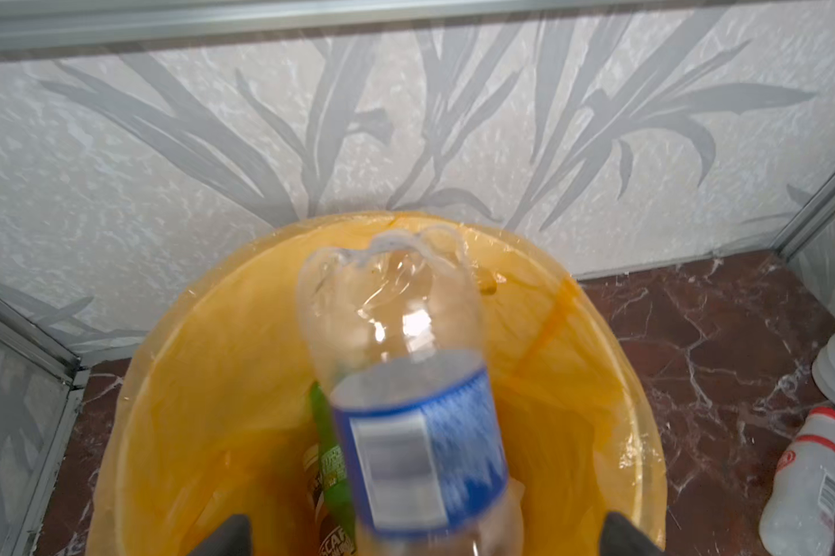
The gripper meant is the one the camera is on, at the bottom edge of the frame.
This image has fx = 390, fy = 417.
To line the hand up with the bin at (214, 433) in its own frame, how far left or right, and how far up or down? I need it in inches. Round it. The in-plane displacement from the gripper axis to the bin at (214, 433) amounts to 5 in to the left and 4 in down.
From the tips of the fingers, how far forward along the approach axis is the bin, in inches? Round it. The gripper's remaining advance to be level with the bin is 5 in.
